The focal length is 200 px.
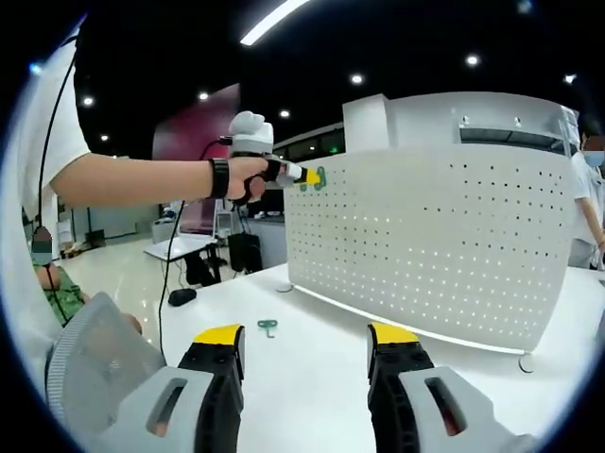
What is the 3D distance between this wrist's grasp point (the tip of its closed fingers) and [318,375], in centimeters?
22.3

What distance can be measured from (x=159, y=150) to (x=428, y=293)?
1.20 metres

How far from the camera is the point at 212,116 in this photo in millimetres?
643

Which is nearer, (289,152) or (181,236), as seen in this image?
(181,236)

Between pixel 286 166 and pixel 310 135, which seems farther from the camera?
pixel 310 135

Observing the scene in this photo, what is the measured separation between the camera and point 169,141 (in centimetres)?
72.6

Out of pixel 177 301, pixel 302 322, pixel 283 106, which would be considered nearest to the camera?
pixel 302 322

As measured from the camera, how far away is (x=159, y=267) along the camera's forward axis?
2869mm

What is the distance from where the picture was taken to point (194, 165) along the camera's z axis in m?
0.23

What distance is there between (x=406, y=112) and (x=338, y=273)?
289.5 centimetres

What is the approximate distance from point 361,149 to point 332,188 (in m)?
2.52

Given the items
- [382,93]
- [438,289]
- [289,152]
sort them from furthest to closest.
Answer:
[289,152], [382,93], [438,289]

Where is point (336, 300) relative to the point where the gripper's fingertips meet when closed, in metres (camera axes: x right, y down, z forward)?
(0.068, 0.120, 0.368)

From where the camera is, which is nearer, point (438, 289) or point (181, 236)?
point (438, 289)

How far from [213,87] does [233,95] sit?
2.69 m

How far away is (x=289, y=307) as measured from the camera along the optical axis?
495 mm

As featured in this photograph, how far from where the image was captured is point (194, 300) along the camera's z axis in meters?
0.51

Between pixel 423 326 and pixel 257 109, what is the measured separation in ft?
13.71

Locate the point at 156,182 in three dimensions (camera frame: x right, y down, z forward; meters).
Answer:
(-0.183, -0.063, 0.190)

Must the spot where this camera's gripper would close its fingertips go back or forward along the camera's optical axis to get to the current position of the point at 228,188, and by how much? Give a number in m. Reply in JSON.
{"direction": "forward", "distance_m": 0.130}

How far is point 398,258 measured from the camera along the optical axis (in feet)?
1.18

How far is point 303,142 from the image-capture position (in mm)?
4274

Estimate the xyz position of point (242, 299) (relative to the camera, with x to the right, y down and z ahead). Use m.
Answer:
(-0.181, 0.190, 0.532)

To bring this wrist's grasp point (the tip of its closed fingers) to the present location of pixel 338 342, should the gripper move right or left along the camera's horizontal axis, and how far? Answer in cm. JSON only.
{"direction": "right", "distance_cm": 5.4}

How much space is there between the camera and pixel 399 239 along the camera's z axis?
1.153 feet

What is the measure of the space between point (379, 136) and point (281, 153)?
305.5 centimetres

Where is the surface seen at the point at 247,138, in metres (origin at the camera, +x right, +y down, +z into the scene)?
(-0.091, -0.149, 0.278)
